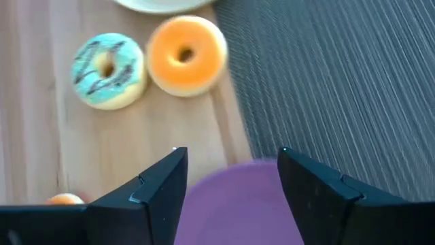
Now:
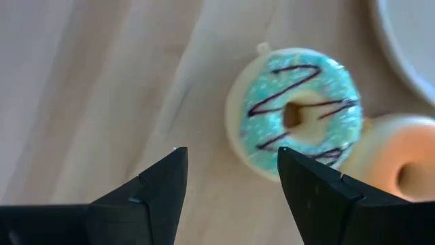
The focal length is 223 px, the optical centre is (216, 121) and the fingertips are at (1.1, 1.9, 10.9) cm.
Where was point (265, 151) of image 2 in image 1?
[93, 93]
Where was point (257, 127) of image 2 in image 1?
[83, 85]
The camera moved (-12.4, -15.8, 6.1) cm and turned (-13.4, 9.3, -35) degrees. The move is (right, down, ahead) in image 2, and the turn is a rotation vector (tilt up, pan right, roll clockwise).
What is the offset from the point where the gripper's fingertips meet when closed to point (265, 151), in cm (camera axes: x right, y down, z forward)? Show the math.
Match in image 1: (93, 93)
Lens distortion: small
Corrected for the turn = (93, 93) rotated by (13.4, -9.3, 35) degrees = (92, -60)
Shift in y = -60 - 151 = -211 px
Pixels from centre = -60 - 121 = -181 px
Depth = (focal length * move down - pixels from centre * move ahead) / shift = (223 * (-15.8) - (-181) * 6.1) / (-211) = (-3523.4 - (-1104.1)) / (-211) = -2419.3 / (-211) = 11.5 cm
Right of the camera = (x - centre x) * depth / focal length = (265 - 216) * 11.5 / 223 = 2.5 cm
Down from the camera = (y - centre y) * depth / focal length = (151 - 121) * 11.5 / 223 = 1.5 cm
Offset = (right, down, depth) - fingertips = (2.5, 1.5, 11.5) - (1.1, 1.9, 10.9) = (1.4, -0.4, 0.6) cm
Between the fingers? maybe
